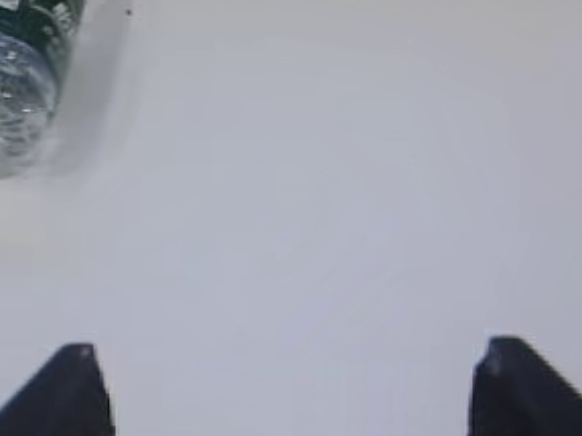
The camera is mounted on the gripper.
depth from camera for pixel (51,86)
Measure in millimeters. Roughly is fine.
392 millimeters
Pixel (203,299) and pixel (51,86): distance (millimeters)? Roughly is fine.
103 millimeters
How long would a straight line from pixel (327,404) to pixel (420,209) be (millimeters)? Roughly is fine.
100 millimeters
What is the distance between pixel (428,264) and pixel (345,244), measured point to point (millimeters)? Roughly is fine.
35 millimeters
How far away from the viewer does pixel (327,404) sit (millimeters)? Roughly is fine.
365 millimeters
How far is pixel (345,244) from where the picture was taken (millimeters)? Roughly is fine.
407 millimeters
